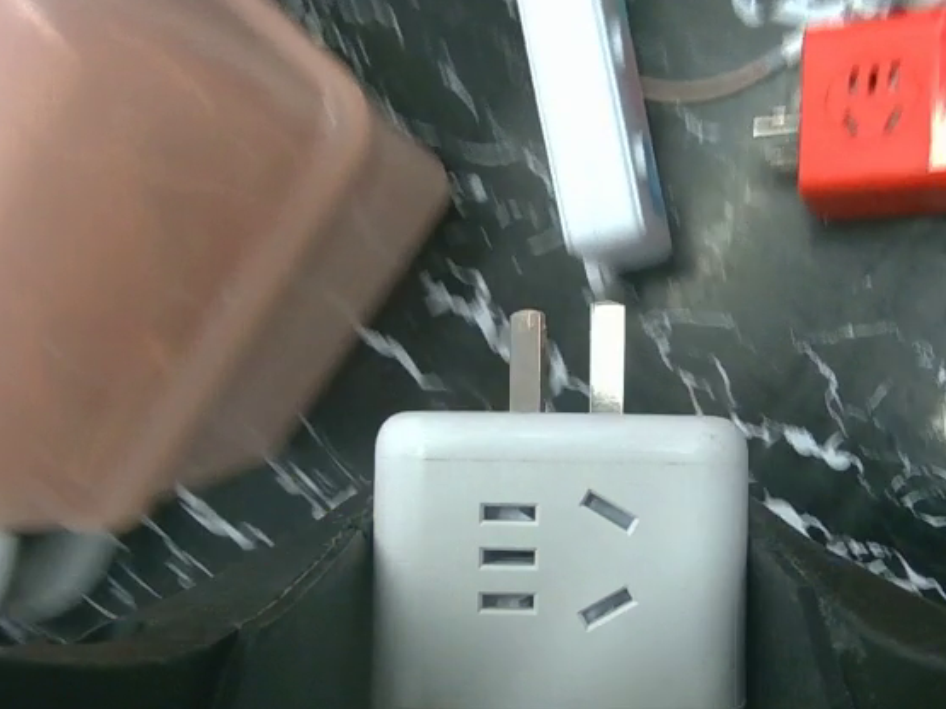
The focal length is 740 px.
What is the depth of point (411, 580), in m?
0.105
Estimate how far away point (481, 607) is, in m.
0.105
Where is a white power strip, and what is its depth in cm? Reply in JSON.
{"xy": [561, 517], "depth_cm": 10.4}
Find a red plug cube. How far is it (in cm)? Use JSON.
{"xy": [894, 70], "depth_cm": 24.7}
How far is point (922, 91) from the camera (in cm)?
24.3
